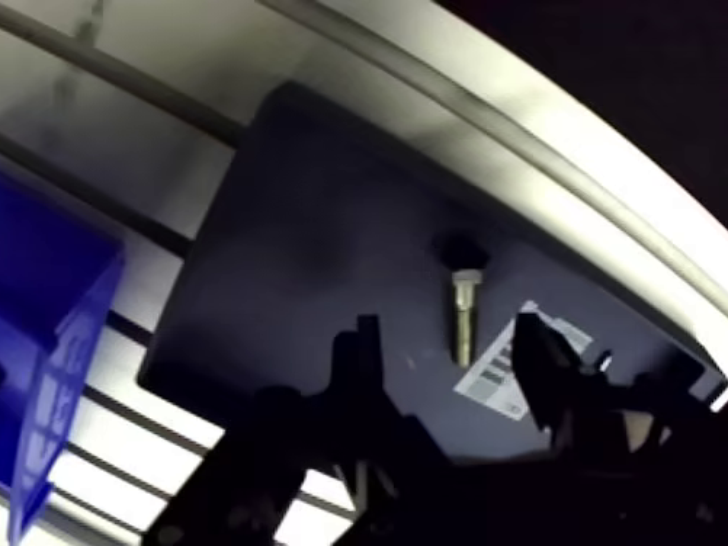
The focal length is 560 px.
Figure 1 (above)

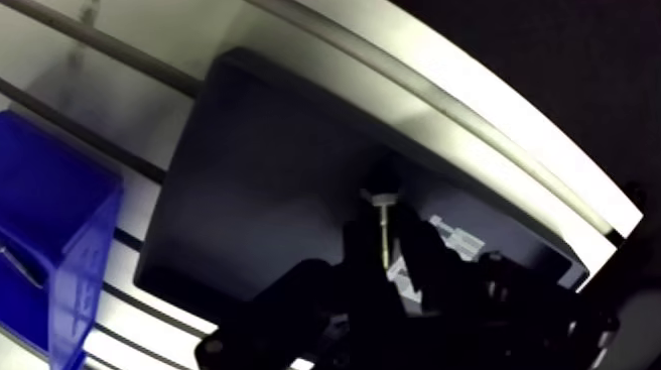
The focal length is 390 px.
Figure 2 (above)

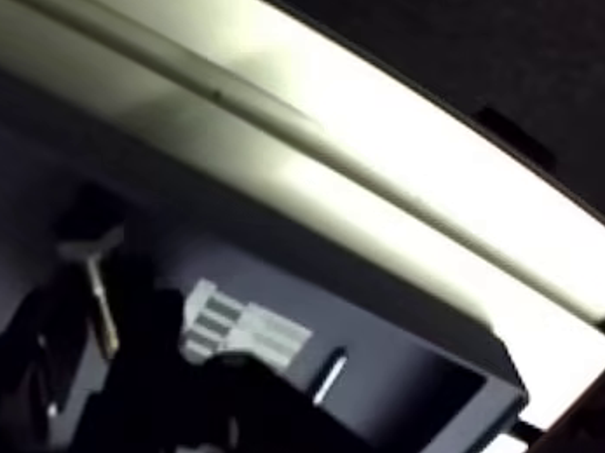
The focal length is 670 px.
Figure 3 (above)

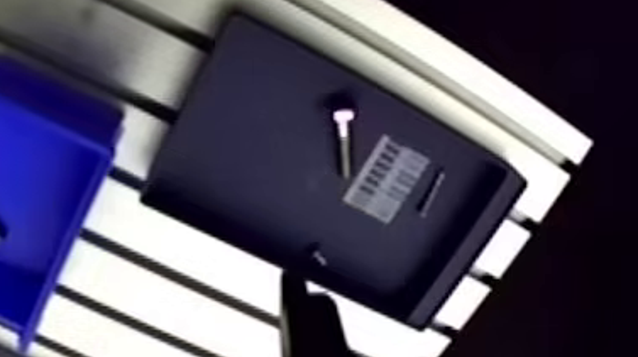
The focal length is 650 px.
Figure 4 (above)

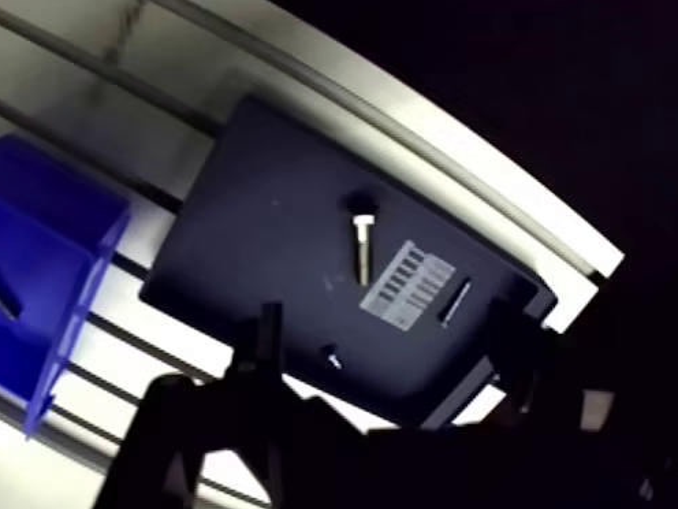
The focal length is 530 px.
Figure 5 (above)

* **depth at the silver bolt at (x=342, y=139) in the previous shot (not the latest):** 0.388 metres
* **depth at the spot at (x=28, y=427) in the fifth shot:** 0.265 metres
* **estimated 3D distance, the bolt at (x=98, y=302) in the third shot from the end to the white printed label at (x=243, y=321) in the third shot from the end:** 0.042 metres
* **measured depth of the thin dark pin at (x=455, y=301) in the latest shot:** 0.311 metres
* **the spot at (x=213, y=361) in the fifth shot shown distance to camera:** 0.324 metres
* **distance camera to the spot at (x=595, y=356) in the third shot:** 0.210 metres
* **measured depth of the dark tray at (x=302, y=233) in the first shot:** 0.196 metres
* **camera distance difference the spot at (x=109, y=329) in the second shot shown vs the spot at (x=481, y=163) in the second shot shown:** 0.057 metres
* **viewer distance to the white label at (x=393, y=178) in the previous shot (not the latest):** 0.412 metres
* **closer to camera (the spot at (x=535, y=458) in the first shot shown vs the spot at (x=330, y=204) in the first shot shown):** the spot at (x=330, y=204) in the first shot shown
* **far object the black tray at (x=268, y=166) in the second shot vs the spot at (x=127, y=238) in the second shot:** the spot at (x=127, y=238) in the second shot
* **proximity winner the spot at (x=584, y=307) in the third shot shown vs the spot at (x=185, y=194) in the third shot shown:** the spot at (x=185, y=194) in the third shot shown
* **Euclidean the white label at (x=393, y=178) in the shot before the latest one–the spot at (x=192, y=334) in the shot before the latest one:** 0.180 metres
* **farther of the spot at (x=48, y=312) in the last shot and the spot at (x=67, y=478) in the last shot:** the spot at (x=67, y=478) in the last shot
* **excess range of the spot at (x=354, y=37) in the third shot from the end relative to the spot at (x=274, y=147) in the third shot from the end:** 0.932 metres
